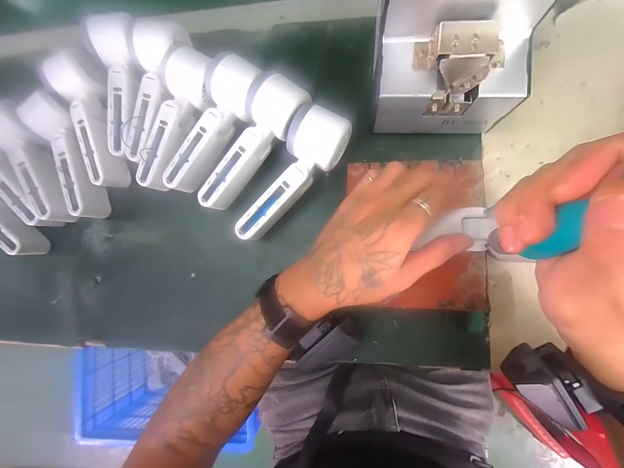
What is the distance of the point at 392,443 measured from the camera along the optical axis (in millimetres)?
373

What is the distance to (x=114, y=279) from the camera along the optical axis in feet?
1.16

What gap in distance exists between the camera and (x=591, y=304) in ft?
0.44

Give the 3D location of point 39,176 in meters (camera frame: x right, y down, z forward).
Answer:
(-0.331, -0.070, 0.332)

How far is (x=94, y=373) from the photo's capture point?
2.265 feet

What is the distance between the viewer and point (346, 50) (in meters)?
0.33

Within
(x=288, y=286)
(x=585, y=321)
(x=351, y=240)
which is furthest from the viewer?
(x=288, y=286)

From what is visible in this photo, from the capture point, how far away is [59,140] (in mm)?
320

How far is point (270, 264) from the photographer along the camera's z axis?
13.06 inches

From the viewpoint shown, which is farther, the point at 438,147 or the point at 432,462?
the point at 432,462

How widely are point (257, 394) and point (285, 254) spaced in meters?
0.15

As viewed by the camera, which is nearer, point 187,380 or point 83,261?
point 187,380

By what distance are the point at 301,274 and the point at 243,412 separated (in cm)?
15.2

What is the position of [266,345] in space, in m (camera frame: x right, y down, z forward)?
(-0.041, 0.101, 0.248)

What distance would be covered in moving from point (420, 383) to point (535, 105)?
39.3cm

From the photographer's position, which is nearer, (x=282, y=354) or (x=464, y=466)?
(x=282, y=354)

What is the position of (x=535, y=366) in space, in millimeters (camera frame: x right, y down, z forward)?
(159, 94, 195)

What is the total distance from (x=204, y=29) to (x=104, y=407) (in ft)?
2.97

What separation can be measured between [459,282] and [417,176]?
0.11 metres

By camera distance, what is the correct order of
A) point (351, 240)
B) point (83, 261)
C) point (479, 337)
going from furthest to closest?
point (83, 261) → point (479, 337) → point (351, 240)

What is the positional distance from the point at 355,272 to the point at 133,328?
0.31m

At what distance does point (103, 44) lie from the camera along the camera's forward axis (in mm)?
312

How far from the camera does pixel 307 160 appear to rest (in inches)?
11.48
